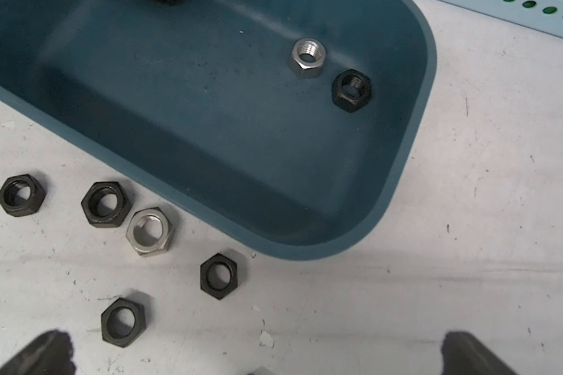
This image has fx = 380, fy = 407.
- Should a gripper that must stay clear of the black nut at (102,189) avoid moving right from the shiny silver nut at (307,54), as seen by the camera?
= no
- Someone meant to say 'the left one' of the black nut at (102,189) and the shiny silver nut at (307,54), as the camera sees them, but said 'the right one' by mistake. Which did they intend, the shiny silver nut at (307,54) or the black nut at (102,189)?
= the black nut
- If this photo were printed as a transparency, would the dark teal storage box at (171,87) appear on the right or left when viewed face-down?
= right
